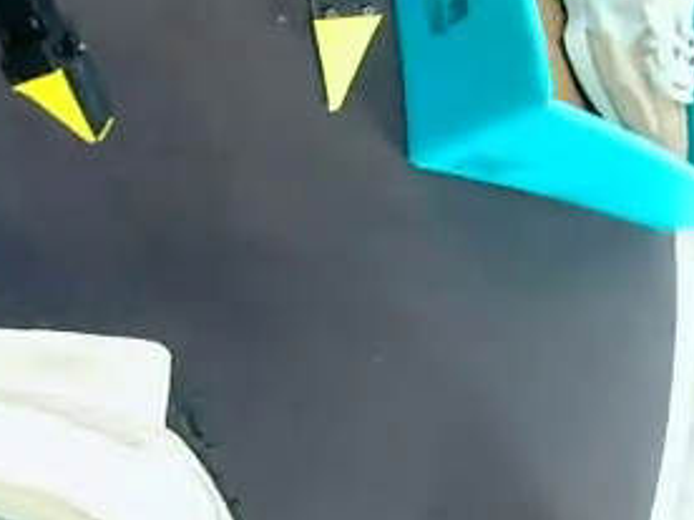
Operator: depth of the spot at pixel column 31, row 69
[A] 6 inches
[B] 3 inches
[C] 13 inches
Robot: A
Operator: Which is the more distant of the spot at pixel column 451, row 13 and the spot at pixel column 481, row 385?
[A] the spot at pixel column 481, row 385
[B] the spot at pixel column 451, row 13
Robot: A
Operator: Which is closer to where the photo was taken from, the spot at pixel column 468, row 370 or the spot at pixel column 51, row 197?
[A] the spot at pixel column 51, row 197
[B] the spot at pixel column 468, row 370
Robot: A
